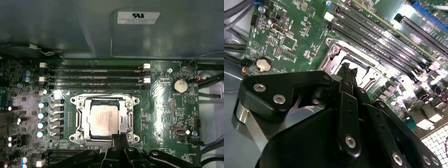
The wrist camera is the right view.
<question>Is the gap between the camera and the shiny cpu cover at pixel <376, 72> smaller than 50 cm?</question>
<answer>Yes.</answer>
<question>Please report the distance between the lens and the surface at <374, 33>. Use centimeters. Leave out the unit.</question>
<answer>17.1</answer>
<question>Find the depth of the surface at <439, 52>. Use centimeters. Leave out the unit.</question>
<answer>17.4</answer>
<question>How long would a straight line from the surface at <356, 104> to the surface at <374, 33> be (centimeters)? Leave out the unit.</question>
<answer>11.3</answer>
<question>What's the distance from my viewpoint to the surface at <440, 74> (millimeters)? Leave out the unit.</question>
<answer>194</answer>
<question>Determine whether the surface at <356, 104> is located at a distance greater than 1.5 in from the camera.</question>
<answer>Yes.</answer>
